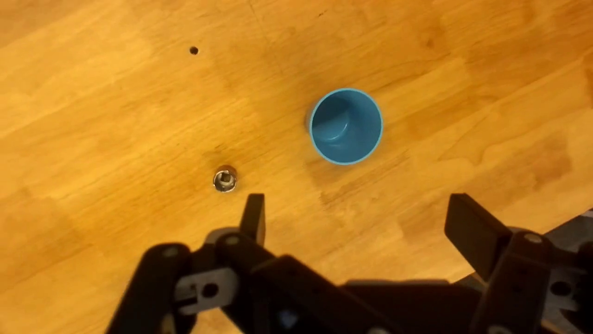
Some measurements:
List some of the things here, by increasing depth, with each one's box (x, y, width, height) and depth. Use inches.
- silver metal socket: [213, 165, 24, 28]; 16.0 in
- blue plastic cup: [307, 88, 76, 77]; 16.3 in

